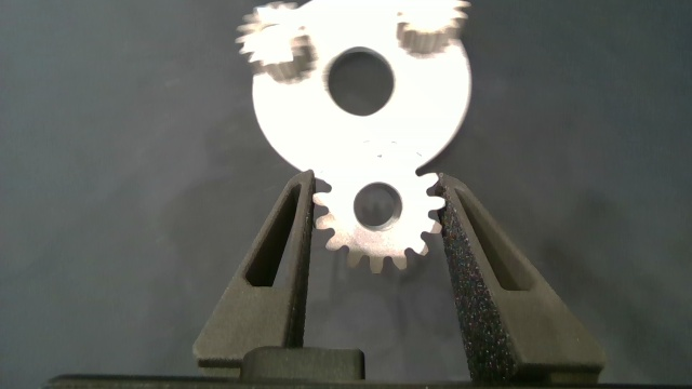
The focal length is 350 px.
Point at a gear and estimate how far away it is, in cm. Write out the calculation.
Pixel: (430, 23)
Edges: (397, 27), (462, 27)
Size in the image = 462 - 397 = 65 px
Physical size ~ 4.0 cm
Distance from the camera = focal length * physical size / size in the image = 350 * 4.0 / 65 = 21.5 cm
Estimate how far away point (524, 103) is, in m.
0.235
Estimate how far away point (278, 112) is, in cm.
23.6
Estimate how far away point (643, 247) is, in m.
0.217
